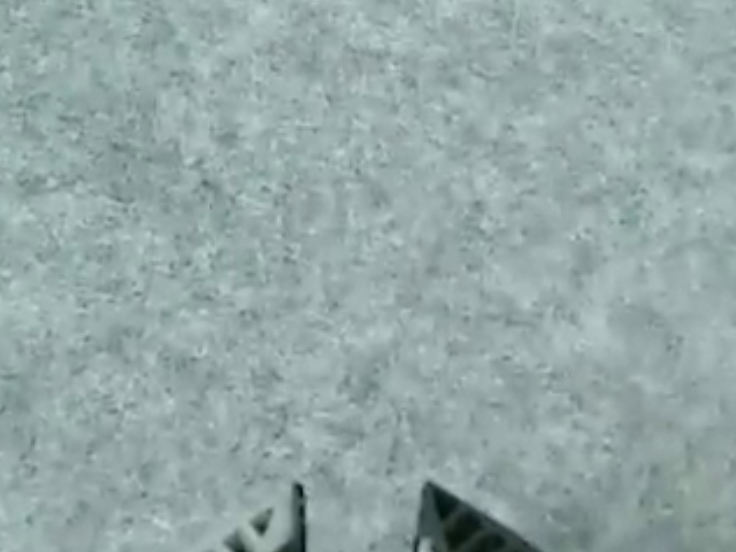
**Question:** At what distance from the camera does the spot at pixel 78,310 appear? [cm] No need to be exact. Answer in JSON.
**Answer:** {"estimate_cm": 19}

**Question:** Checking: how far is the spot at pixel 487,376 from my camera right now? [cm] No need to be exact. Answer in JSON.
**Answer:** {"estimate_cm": 18}

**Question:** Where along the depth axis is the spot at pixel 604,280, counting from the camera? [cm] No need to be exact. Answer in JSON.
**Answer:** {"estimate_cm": 19}

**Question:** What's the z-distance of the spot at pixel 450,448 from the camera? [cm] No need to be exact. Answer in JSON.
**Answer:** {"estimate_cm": 18}

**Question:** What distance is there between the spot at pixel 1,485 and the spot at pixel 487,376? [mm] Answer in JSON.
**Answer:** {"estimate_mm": 83}

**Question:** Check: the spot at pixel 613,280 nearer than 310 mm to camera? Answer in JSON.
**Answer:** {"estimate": true}

